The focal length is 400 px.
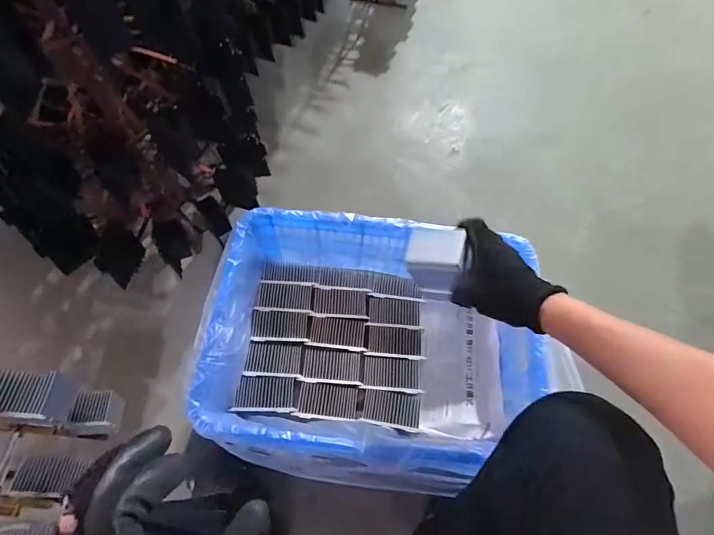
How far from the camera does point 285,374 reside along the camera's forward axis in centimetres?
65.6

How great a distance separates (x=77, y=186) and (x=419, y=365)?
2.245ft

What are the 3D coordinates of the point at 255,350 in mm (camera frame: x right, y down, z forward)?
(-171, 140, 667)

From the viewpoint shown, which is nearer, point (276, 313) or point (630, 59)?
point (276, 313)

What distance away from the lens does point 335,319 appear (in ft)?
2.326

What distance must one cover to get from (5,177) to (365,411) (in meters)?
0.662

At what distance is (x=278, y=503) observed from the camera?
672mm

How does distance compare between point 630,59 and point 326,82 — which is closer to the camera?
point 326,82

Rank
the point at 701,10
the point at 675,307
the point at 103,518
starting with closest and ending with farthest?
the point at 103,518
the point at 675,307
the point at 701,10

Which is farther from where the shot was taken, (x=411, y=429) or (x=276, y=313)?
(x=276, y=313)

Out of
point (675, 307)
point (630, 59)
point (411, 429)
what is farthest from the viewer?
point (630, 59)

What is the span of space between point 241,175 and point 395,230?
323mm

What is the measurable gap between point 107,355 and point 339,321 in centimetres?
49.7

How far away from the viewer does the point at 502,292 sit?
0.440 m

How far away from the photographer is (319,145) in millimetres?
1065

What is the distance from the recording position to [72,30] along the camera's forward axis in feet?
1.926

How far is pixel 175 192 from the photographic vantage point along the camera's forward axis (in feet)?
2.860

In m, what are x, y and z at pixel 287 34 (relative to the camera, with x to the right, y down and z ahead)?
(-0.194, -0.655, 1.114)

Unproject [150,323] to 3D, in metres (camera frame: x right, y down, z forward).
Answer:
(-0.445, 0.120, 0.856)

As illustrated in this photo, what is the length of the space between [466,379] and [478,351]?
56 mm

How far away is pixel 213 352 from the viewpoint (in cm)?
55.4

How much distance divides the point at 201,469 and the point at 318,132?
839 millimetres

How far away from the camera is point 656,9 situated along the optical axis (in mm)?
1377
